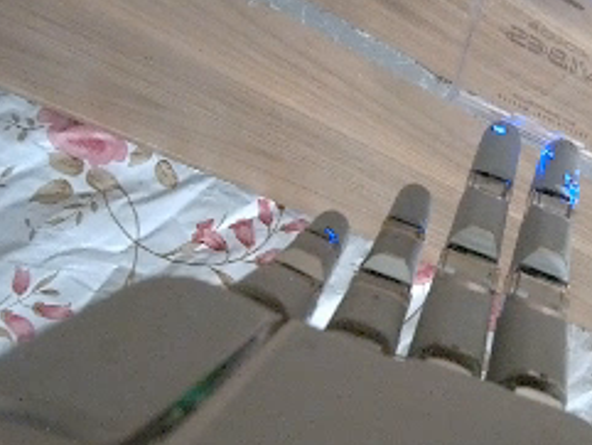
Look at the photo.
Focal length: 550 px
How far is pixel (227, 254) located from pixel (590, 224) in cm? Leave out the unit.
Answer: 31.1
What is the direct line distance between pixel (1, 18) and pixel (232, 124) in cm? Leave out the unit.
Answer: 13.4
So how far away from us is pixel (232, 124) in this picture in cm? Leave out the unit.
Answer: 42.5
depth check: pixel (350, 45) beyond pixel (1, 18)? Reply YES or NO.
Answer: NO.
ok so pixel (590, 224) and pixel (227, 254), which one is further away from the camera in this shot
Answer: pixel (227, 254)
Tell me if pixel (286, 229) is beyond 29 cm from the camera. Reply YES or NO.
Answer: YES.
